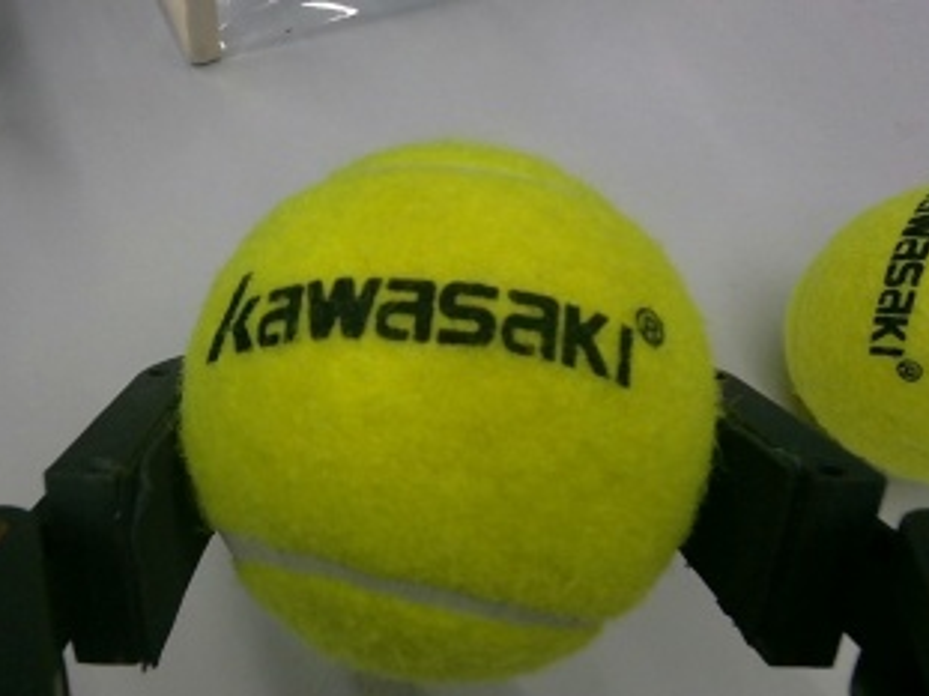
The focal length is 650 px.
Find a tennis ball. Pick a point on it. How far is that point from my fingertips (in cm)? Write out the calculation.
Where the fingertips would meet: at (426, 395), depth ≈ 11.2 cm
Tennis ball: at (449, 410), depth ≈ 5.8 cm
Forward = object depth - fingertip depth = 5.8 - 11.2 = -5.4 cm
Right of the fingertips ≈ -0.2 cm
Down from the fingertips ≈ -0.2 cm
Distance = sqrt(forward^2 + right^2 + down^2) = sqrt((-5.4)^2 + (-0.2)^2 + (-0.2)^2) = 5.4 cm
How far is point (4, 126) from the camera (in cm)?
19.9
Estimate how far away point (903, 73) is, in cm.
22.5
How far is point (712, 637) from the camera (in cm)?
14.2
